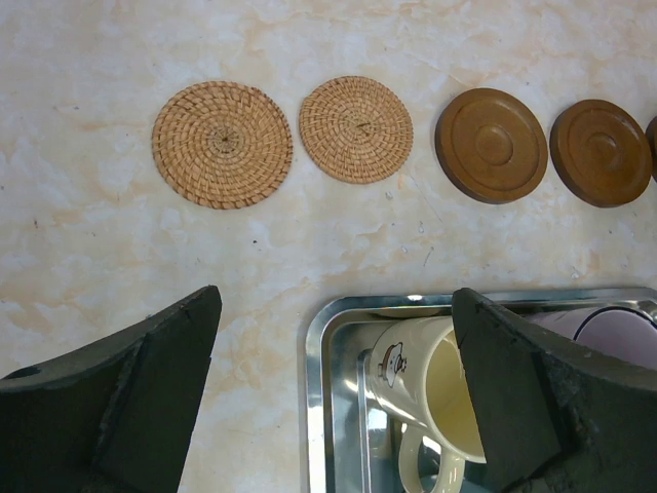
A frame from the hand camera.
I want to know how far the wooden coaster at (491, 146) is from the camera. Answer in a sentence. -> The range from the camera to the wooden coaster at (491, 146) is 36.3 cm.
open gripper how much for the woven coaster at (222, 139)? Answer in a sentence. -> Side to side, the width of the woven coaster at (222, 139) is about 10.7 cm.
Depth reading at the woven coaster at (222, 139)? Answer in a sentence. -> The range from the camera to the woven coaster at (222, 139) is 31.4 cm.
